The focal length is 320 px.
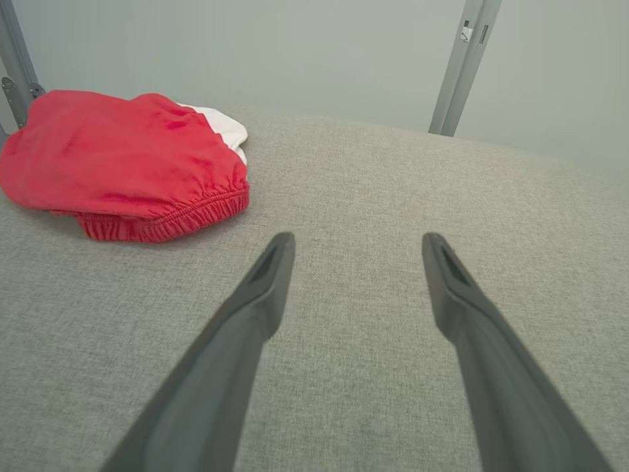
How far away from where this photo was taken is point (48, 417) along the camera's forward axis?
15.6 centimetres

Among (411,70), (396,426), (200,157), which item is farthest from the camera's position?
(411,70)

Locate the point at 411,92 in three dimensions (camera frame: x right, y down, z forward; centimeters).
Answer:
(21.8, -32.7, 69.4)

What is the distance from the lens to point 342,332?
18.9cm

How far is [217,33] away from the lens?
682 millimetres

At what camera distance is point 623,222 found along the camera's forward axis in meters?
0.29

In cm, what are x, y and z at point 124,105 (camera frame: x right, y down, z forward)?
(-18.8, -12.9, 32.7)

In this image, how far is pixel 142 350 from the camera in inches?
7.01

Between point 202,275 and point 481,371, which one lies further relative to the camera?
point 202,275

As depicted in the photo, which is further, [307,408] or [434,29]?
[434,29]

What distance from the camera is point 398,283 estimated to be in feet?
0.70

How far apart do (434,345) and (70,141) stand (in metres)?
0.29

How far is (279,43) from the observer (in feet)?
2.22

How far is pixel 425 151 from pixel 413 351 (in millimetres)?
266

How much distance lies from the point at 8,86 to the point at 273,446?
1.02 meters

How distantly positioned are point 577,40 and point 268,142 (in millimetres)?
709

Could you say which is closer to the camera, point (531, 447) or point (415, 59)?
point (531, 447)

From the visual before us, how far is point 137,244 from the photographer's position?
22.7 centimetres

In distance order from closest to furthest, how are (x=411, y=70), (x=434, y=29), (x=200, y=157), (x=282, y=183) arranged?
(x=200, y=157), (x=282, y=183), (x=434, y=29), (x=411, y=70)

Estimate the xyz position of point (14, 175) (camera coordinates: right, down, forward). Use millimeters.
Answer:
(-219, -44, 245)

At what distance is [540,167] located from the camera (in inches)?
14.84

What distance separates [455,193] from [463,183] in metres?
0.03

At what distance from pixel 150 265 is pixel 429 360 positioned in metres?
0.18
